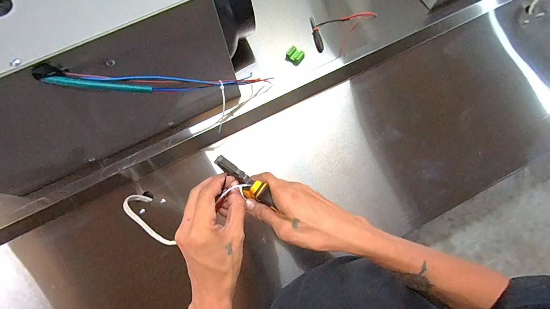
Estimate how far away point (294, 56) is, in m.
0.480
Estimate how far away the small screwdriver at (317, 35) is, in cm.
50.9
